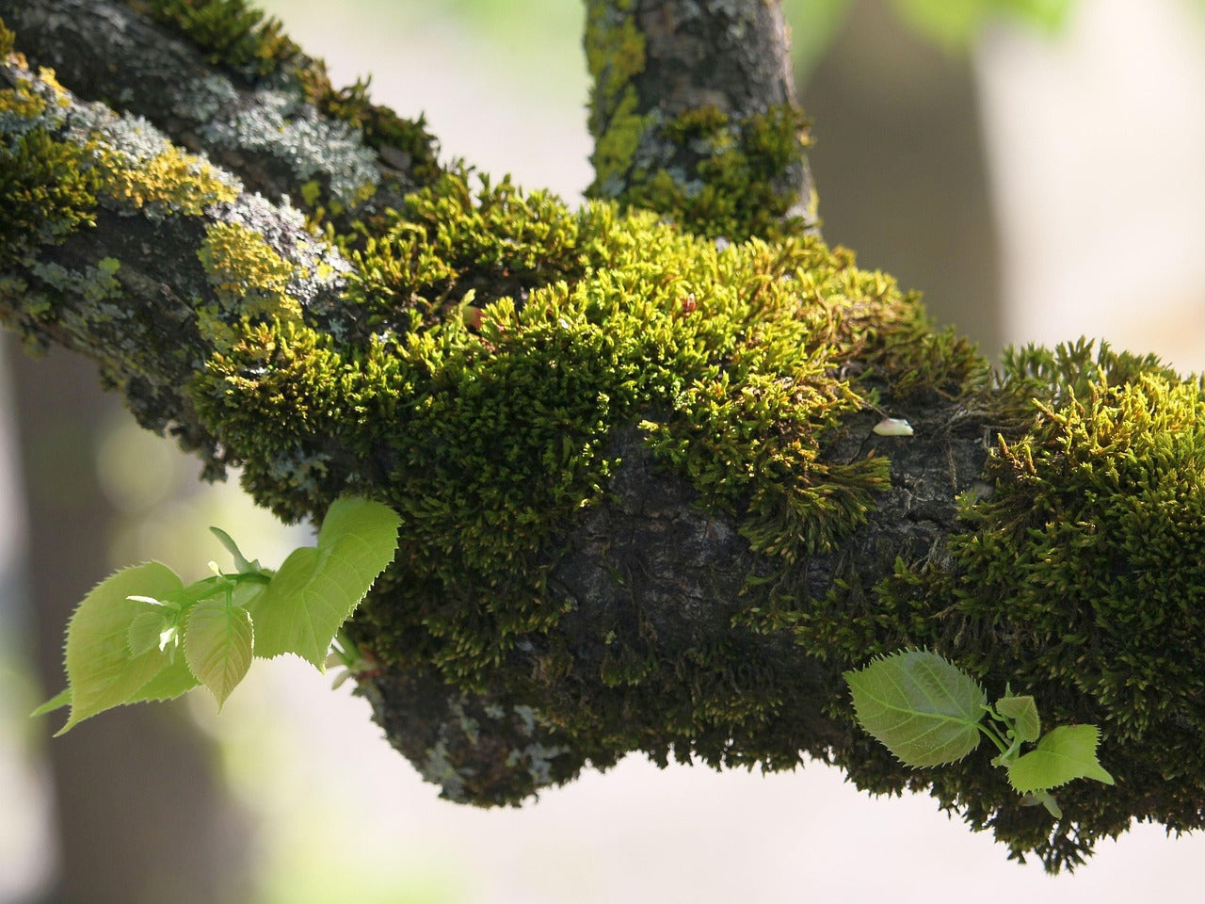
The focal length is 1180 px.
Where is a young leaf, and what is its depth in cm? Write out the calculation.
Position in the image: (324, 581)
Endpoints: (264, 657), (383, 505)
Apparent size = sqrt((383 - 264)^2 + (657 - 505)^2) = 193 px
Physical size: about 4.4 cm
Depth = focal length * physical size / apparent size = 1180 * 4.4 / 193 = 26.9 cm
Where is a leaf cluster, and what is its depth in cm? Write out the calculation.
Position in the image: (218, 616)
Endpoints: (34, 714), (395, 543)
Apparent size = sqrt((395 - 34)^2 + (714 - 543)^2) = 399 px
Physical size: about 9.3 cm
Depth = focal length * physical size / apparent size = 1180 * 9.3 / 399 = 27.5 cm
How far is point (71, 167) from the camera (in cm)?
29.4
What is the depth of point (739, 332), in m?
0.294
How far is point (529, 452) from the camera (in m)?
0.281
